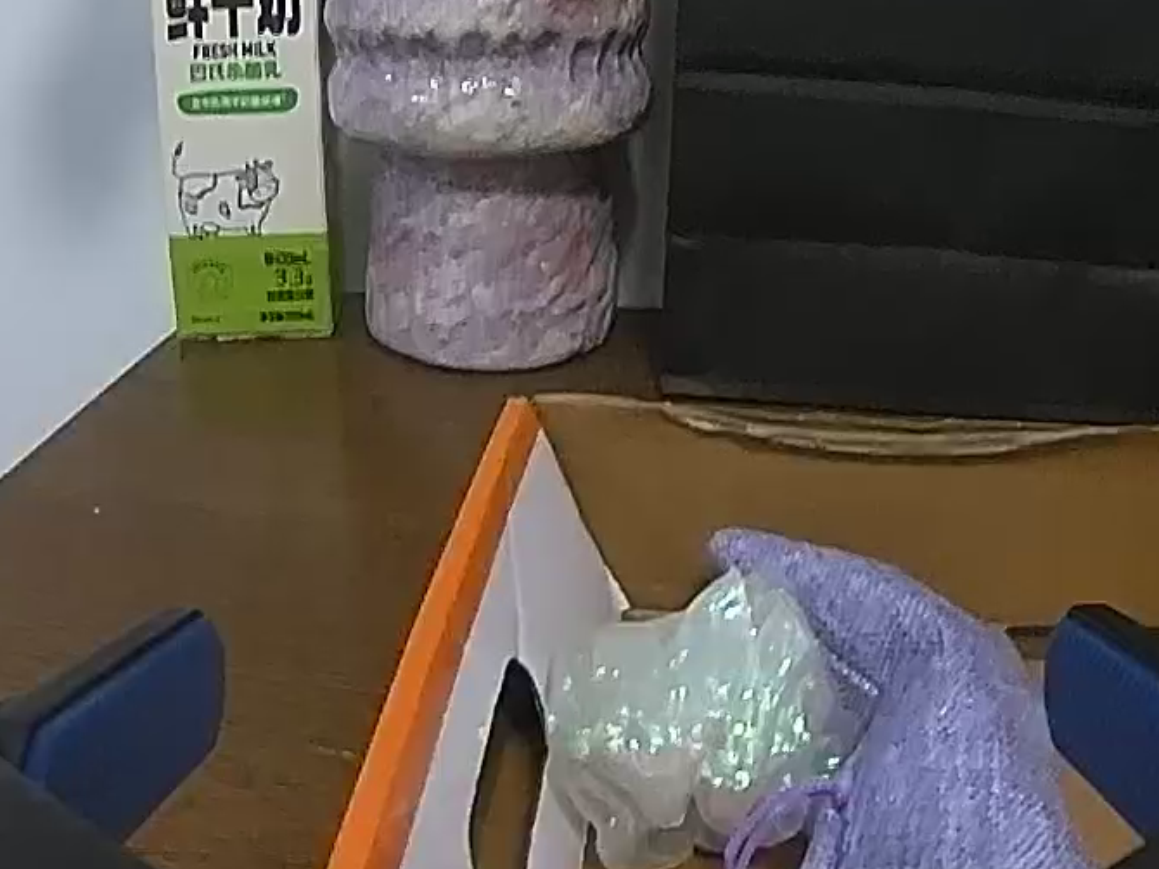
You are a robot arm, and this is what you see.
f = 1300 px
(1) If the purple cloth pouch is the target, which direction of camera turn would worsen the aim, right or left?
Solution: Left.
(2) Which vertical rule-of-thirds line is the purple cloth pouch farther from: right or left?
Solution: Left.
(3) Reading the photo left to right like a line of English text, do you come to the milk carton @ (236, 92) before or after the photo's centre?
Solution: Before.
